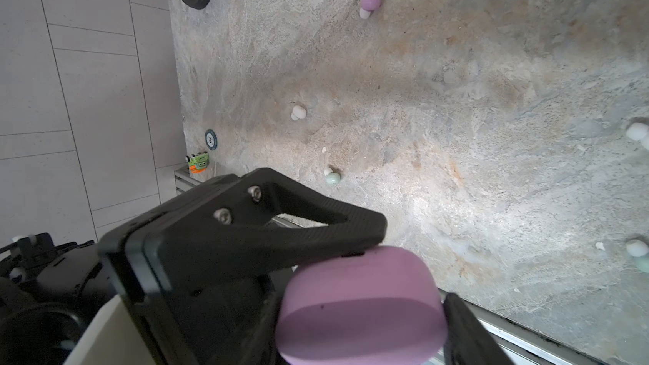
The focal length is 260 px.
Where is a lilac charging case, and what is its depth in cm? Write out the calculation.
Pixel: (362, 320)
Edges: (275, 336), (439, 296)
Size in the image = √((439 - 275)² + (336 - 296)²) = 169 px
Physical size ≈ 5.6 cm
Depth = focal length · physical size / size in the image = 260 · 5.6 / 169 = 8.6 cm
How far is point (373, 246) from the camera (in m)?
0.101
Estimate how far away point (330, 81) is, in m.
0.343
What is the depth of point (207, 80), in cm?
50.5
